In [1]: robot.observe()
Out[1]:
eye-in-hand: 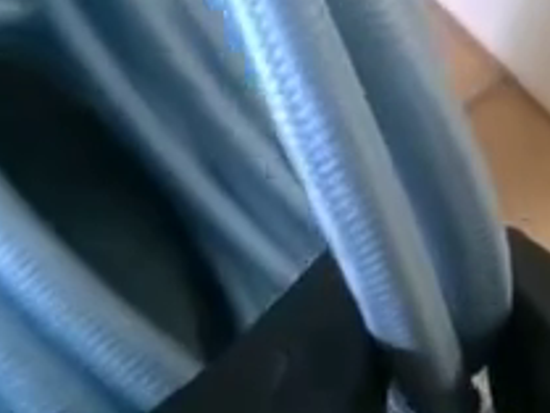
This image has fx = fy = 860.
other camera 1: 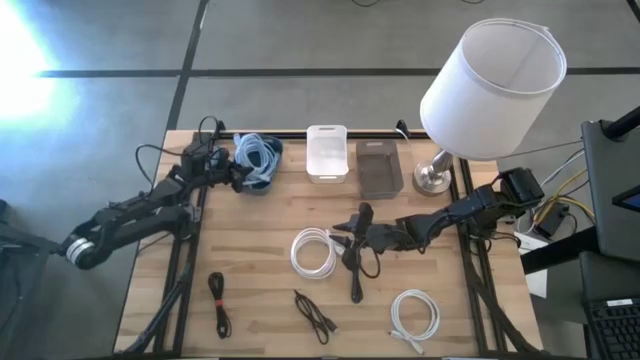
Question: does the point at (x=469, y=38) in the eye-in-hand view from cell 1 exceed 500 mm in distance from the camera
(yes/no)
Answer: No.

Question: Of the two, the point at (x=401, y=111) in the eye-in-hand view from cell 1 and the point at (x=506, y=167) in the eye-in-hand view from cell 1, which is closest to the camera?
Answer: point at (x=401, y=111) in the eye-in-hand view from cell 1

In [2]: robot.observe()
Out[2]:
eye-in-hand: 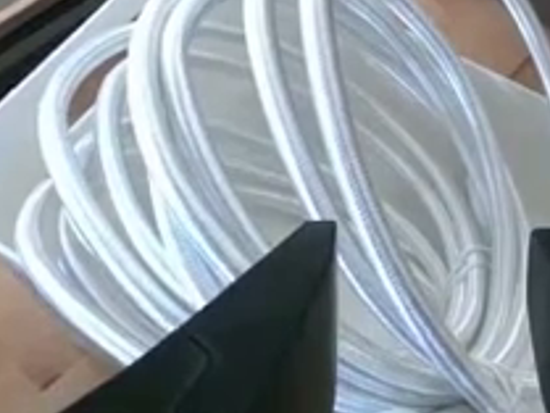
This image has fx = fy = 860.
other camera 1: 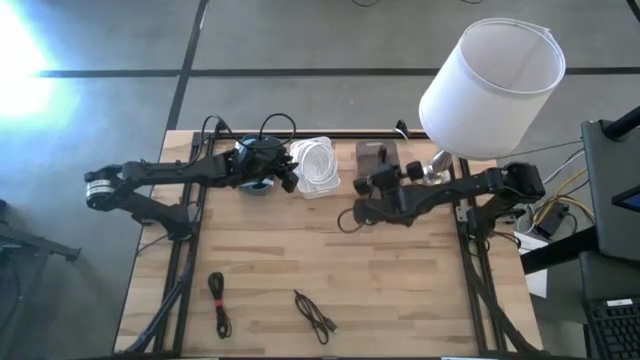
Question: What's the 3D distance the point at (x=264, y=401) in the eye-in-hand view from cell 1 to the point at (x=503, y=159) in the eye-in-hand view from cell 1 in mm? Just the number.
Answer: 236

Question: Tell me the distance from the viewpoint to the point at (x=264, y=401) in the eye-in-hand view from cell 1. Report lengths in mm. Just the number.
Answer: 66

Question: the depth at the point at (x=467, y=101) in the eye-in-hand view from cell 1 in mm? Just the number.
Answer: 296

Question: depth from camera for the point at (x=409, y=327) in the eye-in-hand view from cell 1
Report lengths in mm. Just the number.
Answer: 78

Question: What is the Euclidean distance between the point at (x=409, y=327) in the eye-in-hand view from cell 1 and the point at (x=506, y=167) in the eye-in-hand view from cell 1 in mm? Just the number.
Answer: 217

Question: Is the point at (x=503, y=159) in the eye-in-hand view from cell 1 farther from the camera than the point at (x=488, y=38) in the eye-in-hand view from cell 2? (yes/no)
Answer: No.

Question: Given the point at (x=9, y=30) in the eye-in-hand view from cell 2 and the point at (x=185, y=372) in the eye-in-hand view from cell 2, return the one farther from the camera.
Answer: point at (x=9, y=30) in the eye-in-hand view from cell 2

